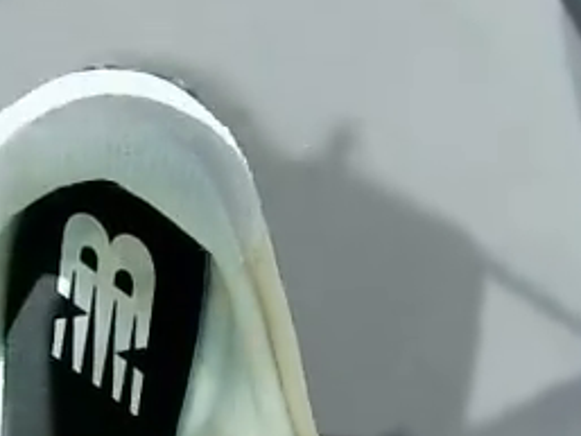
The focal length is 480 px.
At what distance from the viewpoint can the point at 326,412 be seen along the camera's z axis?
193 millimetres

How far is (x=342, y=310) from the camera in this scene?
19.9cm

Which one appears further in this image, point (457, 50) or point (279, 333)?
point (457, 50)

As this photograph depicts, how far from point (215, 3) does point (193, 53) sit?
29 mm

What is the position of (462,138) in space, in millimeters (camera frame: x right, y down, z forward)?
(89, -42, 231)

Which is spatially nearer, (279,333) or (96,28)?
(279,333)

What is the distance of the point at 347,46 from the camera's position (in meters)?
0.216

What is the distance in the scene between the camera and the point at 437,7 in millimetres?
239

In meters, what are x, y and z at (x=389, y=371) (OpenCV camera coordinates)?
(0.047, 0.064, 0.204)

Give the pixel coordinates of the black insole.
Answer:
(98, 394)

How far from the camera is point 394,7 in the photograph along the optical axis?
229mm

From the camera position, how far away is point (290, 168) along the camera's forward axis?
7.81 inches

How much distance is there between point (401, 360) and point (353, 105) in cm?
11.3

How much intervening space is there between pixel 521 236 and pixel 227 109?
0.164 m

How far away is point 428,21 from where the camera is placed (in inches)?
9.26

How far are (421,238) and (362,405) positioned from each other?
7.8cm

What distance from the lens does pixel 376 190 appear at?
0.210 meters

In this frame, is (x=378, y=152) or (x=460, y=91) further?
(x=460, y=91)
